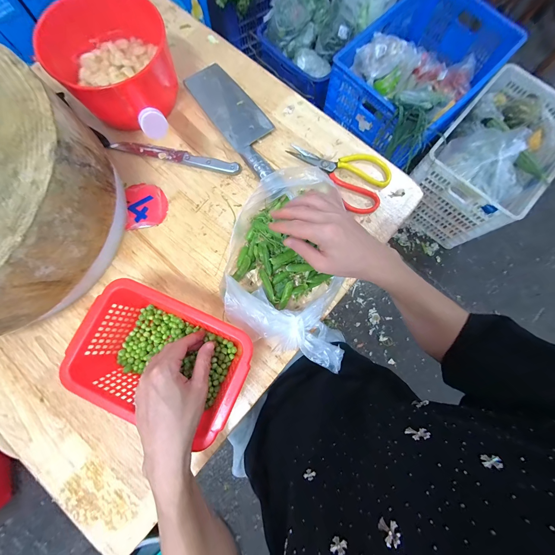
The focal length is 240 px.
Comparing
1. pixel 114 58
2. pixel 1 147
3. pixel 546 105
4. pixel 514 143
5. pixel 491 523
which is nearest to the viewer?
pixel 491 523

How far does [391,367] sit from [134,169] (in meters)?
1.17

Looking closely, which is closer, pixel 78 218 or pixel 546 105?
pixel 78 218

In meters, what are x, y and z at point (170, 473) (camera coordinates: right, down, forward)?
(-0.112, 0.206, 0.256)

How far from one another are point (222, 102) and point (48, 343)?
1.764ft

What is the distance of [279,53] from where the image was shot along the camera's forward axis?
3.660ft

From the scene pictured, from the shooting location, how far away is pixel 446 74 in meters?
1.14

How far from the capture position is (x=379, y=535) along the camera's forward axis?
204mm

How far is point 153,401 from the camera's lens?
27.8 cm

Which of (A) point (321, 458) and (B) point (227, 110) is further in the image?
(B) point (227, 110)

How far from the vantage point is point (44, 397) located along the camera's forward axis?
383 millimetres

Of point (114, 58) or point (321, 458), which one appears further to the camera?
point (114, 58)

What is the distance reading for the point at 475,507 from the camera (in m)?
0.18

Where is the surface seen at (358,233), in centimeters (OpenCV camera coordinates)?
(10.6, -5.7, 32.0)

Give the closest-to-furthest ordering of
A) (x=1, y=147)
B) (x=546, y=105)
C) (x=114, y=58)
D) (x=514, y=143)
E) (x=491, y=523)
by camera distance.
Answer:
(x=491, y=523) < (x=1, y=147) < (x=114, y=58) < (x=514, y=143) < (x=546, y=105)

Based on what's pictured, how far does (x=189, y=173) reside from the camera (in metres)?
0.46

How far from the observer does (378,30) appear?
999 mm

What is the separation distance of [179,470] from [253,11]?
5.637ft

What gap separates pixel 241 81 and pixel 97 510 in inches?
30.12

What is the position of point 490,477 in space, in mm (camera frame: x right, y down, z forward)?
(165, 155, 189)

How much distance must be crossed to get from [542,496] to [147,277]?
19.75 inches

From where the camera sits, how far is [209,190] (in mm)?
451

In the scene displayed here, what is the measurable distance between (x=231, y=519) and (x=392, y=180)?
1.33 m
